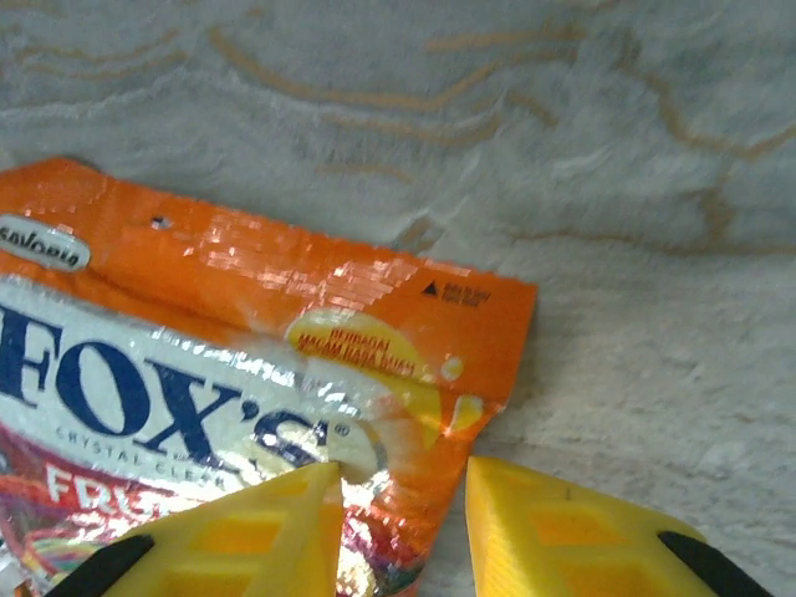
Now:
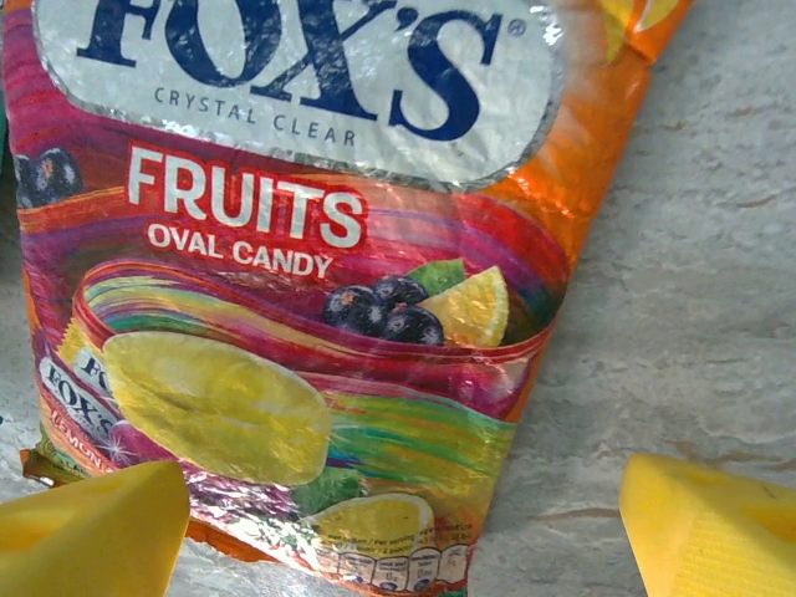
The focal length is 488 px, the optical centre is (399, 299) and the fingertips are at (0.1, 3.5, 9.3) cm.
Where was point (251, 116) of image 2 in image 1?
[137, 460]
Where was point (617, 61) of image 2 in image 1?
[434, 450]
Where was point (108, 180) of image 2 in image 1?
[32, 476]
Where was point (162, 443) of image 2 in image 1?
out of view
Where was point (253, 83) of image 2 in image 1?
[134, 438]
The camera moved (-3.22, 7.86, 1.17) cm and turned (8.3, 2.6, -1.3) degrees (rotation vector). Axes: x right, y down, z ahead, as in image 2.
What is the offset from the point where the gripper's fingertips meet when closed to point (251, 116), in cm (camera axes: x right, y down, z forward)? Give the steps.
Match in image 1: (137, 460)
Lens distortion: small
Without the rotation = (137, 460) rotated by (-8.3, -2.6, 1.3) degrees = (85, 542)
Shift in y = 542 - 116 = 426 px
Pixels from centre = 542 - 299 = 243 px
Depth = (focal length * move down - pixels from centre * move ahead) / shift = (488 * 7.86 - 243 * 1.17) / 426 = (3835.68 - 284.31) / 426 = 3551.37 / 426 = 8.3 cm
Right of the camera = (x - centre x) * depth / focal length = (251 - 399) * 8.3 / 488 = -2.5 cm
Down from the camera = (y - centre y) * depth / focal length = (116 - 299) * 8.3 / 488 = -3.1 cm
Offset = (right, down, depth) - fingertips = (-2.5, -3.1, 8.3) - (0.1, 3.5, 9.3) = (-2.6, -6.6, -1.0) cm
Between the fingers? no
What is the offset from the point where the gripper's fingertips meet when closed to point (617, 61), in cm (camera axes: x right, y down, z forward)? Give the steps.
Match in image 1: (434, 450)
Lens distortion: small
Without the rotation = (434, 450) rotated by (-8.3, -2.6, 1.3) degrees = (409, 532)
Shift in y = 532 - 61 = 471 px
Pixels from centre = 532 - 299 = 233 px
Depth = (focal length * move down - pixels from centre * move ahead) / shift = (488 * 7.86 - 233 * 1.17) / 471 = (3835.68 - 272.61) / 471 = 3563.07 / 471 = 7.6 cm
Right of the camera = (x - centre x) * depth / focal length = (617 - 399) * 7.6 / 488 = 3.4 cm
Down from the camera = (y - centre y) * depth / focal length = (61 - 299) * 7.6 / 488 = -3.7 cm
Offset = (right, down, depth) - fingertips = (3.4, -3.7, 7.6) - (0.1, 3.5, 9.3) = (3.3, -7.2, -1.7) cm
Between the fingers? no
